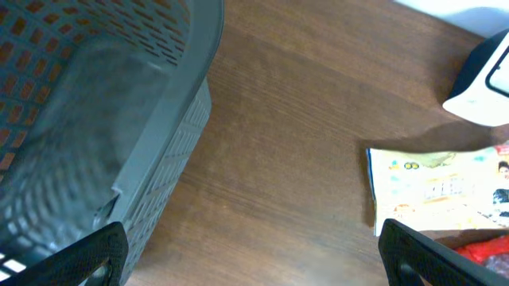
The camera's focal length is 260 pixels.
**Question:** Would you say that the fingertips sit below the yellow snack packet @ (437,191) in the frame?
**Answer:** yes

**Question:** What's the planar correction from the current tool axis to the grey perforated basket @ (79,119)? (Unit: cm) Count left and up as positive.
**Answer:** 27.4, -6.9

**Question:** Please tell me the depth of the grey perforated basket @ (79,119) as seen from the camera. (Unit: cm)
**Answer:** 39.9

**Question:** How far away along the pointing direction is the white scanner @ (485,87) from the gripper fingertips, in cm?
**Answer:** 28.7

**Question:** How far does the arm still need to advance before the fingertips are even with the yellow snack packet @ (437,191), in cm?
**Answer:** 24.4

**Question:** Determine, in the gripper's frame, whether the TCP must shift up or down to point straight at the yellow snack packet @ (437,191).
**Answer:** down

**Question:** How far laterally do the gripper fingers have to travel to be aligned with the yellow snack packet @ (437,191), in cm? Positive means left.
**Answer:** -27.4

